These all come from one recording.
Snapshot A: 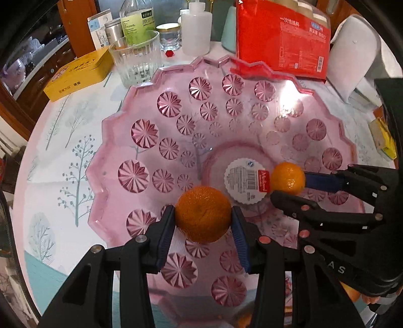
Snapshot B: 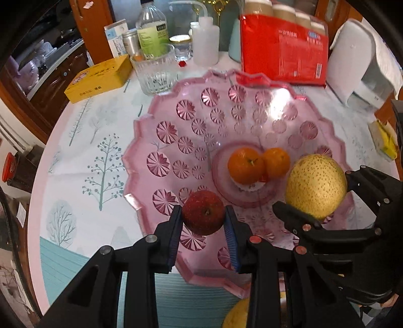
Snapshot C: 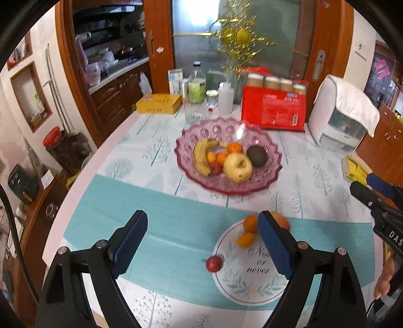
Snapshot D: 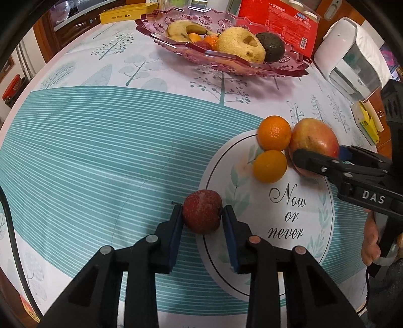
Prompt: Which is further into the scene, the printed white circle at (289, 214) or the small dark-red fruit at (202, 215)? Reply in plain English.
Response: Out of the printed white circle at (289, 214) and the small dark-red fruit at (202, 215), the one further from the camera is the printed white circle.

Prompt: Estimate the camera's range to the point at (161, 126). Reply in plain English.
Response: Looking through the camera, the point at (161, 126) is about 15.3 cm away.

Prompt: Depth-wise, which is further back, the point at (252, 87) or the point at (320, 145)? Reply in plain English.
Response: Of the point at (252, 87) and the point at (320, 145), the one sitting further away is the point at (252, 87).

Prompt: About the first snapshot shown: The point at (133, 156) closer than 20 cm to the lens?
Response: yes

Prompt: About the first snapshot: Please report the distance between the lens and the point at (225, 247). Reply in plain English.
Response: The point at (225, 247) appears at a camera distance of 12.7 cm.

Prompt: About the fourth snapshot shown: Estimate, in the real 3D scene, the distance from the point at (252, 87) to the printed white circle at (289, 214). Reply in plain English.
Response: The actual distance between the point at (252, 87) and the printed white circle at (289, 214) is close to 18.5 cm.

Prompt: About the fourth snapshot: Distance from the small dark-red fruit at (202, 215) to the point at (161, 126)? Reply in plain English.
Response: The distance separating the point at (161, 126) and the small dark-red fruit at (202, 215) is roughly 10.2 cm.

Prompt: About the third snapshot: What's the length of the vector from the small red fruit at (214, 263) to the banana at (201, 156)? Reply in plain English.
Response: The segment joining the small red fruit at (214, 263) and the banana at (201, 156) has a length of 24.6 cm.

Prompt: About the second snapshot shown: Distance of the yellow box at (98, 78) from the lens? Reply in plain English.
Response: The camera is separated from the yellow box at (98, 78) by 25.5 cm.

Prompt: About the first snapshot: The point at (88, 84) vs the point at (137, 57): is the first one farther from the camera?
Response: yes

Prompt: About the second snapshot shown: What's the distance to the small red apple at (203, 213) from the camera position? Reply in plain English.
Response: The small red apple at (203, 213) is at a depth of 10.0 cm.

